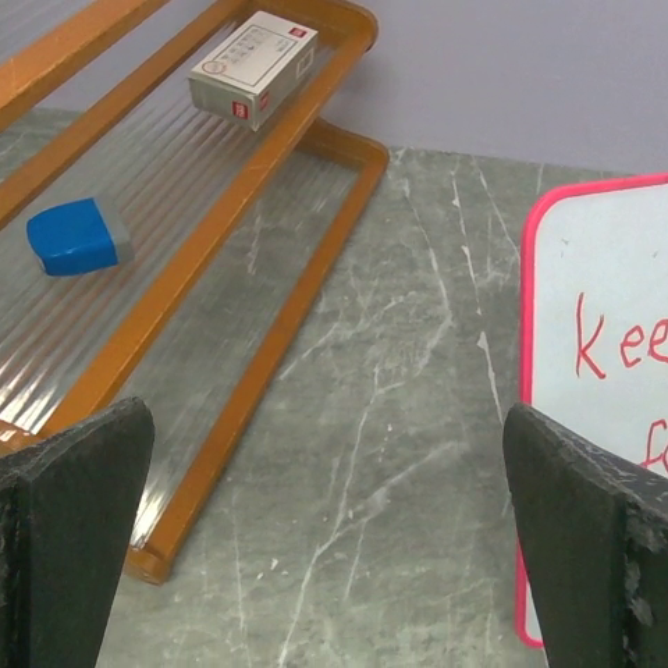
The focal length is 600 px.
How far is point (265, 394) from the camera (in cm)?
50.7
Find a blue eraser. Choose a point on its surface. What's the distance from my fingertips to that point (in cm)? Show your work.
Where the fingertips would meet: pixel (327, 408), depth ≈ 14.9 cm
Blue eraser: pixel (77, 235), depth ≈ 35.1 cm
Forward = object depth - fingertip depth = 35.1 - 14.9 = 20.2 cm
Right of the fingertips ≈ -15.5 cm
Down from the fingertips ≈ -7.7 cm
Distance = √(forward² + right² + down²) = √(20.2² + (-15.5)² + (-7.7)²) = 26.6 cm
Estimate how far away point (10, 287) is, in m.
0.351
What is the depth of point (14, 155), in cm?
62.5
